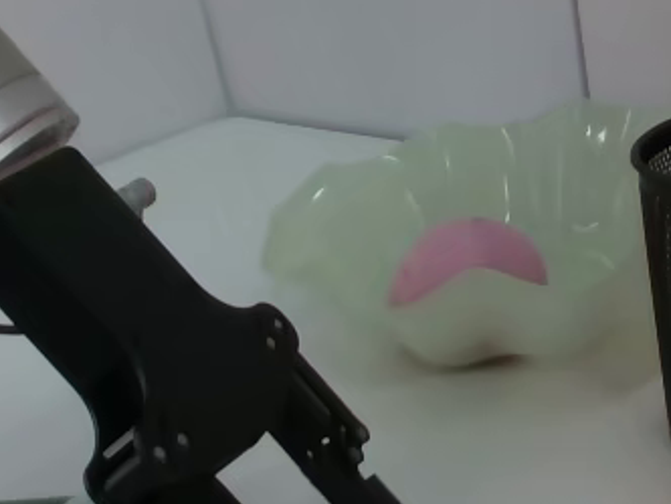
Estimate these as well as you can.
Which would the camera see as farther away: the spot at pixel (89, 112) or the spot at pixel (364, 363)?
spot at pixel (89, 112)
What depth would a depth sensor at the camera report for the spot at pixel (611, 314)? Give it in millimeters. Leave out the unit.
490
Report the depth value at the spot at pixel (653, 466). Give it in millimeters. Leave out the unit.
415
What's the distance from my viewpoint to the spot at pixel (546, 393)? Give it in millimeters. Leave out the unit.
477
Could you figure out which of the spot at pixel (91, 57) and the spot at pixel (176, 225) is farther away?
spot at pixel (91, 57)
